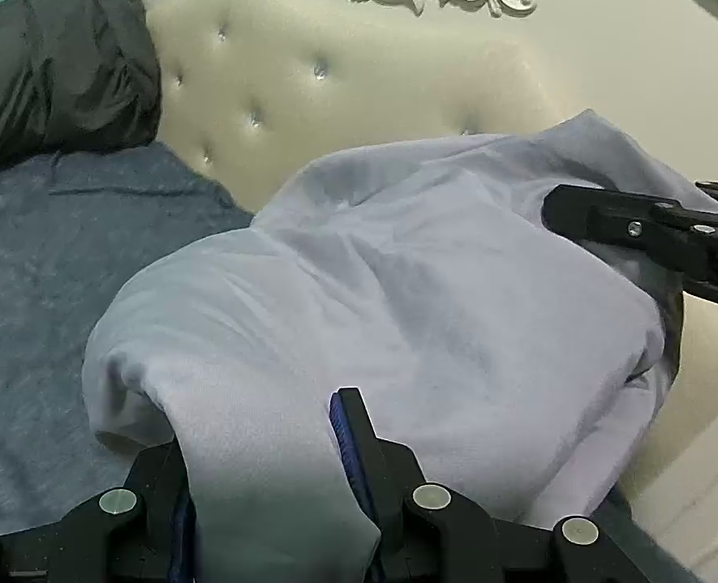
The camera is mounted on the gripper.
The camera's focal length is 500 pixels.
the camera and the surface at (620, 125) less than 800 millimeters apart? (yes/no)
Yes.
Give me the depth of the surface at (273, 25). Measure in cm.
55.4 centimeters.
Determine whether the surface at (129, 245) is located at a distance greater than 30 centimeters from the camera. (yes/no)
Yes.
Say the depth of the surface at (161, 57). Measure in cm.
71.4 centimeters.
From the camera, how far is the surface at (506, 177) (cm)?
19.7 centimeters.
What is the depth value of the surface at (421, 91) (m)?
0.470 meters.
